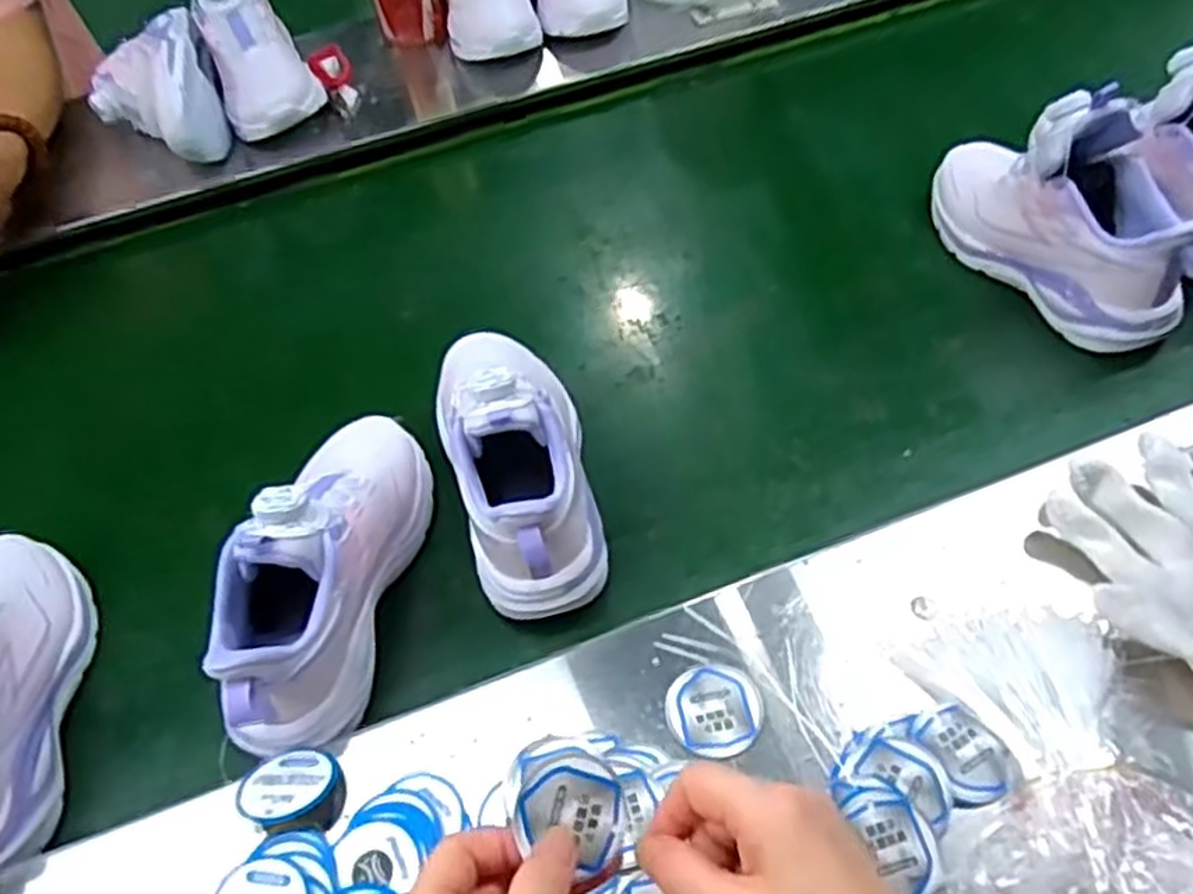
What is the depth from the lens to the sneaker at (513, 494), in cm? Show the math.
Opposite edges: (480, 331), (559, 615)
Actual size parallel to the image plane ≈ 18.3 cm
Size in pixels = sqrt((559 - 480)^2 + (615 - 331)^2) = 295 px
Focal length ≈ 920 px
Distance from the camera = focal length * actual size / size in pixels = 920 * 18.3 / 295 = 57.1 cm
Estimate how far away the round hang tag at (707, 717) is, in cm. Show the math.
Opposite edges: (664, 712), (763, 712)
Actual size parallel to the image plane ≈ 5.1 cm
Size in pixels = 763 - 664 = 99 px
Distance from the camera = focal length * actual size / size in pixels = 920 * 5.1 / 99 = 47.4 cm
